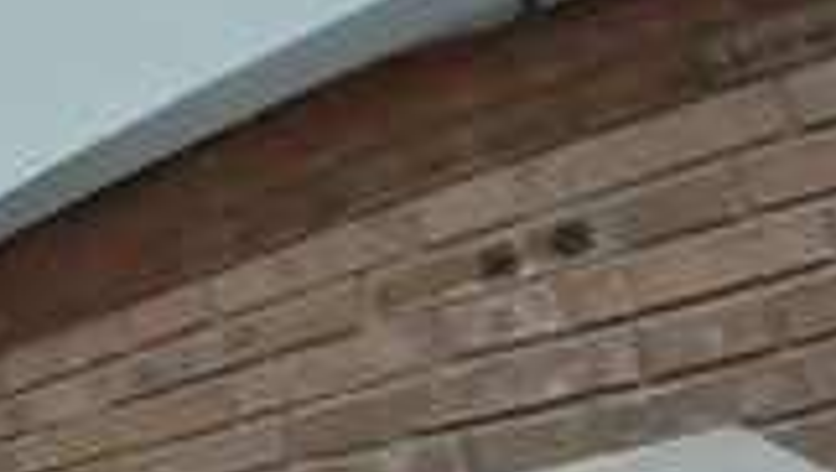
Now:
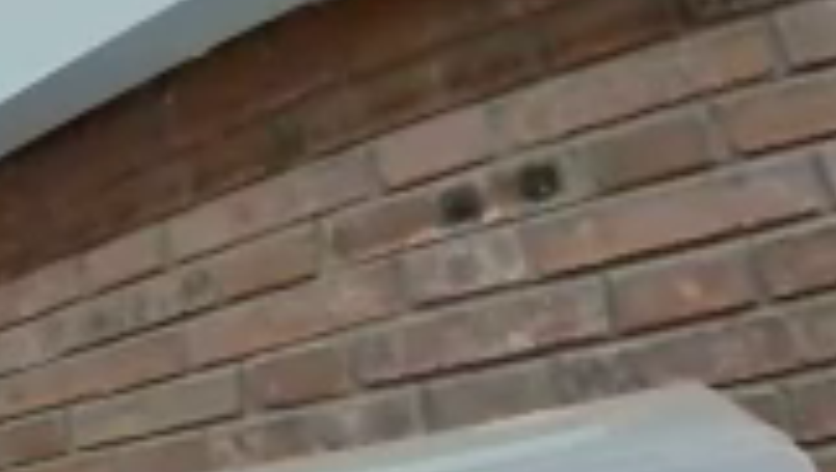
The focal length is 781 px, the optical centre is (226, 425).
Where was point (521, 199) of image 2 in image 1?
[555, 255]
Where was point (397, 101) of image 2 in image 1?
[434, 163]
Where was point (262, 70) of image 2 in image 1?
[302, 134]
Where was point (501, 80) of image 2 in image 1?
[532, 143]
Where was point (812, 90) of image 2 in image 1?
[823, 147]
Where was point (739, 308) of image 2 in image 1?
[762, 352]
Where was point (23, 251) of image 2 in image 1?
[66, 307]
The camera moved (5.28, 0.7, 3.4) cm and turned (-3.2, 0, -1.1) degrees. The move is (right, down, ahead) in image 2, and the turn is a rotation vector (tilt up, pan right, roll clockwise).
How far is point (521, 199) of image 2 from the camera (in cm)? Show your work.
In image 1: (555, 255)
Lens distortion: too large to triangulate
Depth ≈ 66.0 cm
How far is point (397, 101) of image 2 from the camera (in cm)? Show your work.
In image 1: (434, 163)
Lens distortion: too large to triangulate
Depth ≈ 70.9 cm
